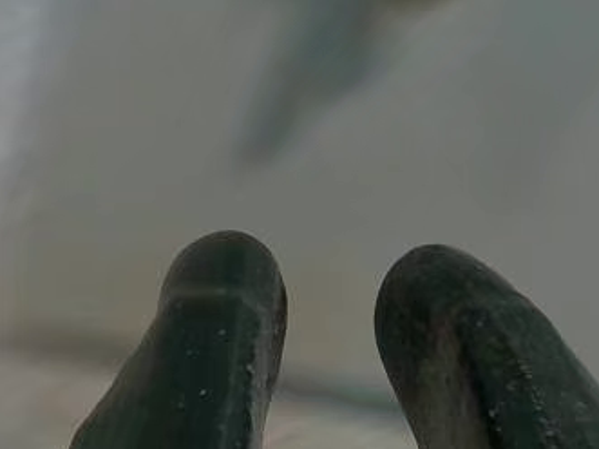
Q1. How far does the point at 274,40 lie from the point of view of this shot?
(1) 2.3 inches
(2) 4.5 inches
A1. (2)

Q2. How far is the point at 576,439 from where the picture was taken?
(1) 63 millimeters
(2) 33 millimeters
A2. (1)

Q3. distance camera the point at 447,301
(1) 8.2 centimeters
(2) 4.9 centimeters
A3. (1)

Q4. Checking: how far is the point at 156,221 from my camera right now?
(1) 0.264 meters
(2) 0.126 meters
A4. (2)

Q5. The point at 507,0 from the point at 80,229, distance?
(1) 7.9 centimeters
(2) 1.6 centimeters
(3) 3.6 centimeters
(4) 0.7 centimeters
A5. (1)

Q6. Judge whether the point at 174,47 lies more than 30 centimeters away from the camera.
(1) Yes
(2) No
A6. (2)

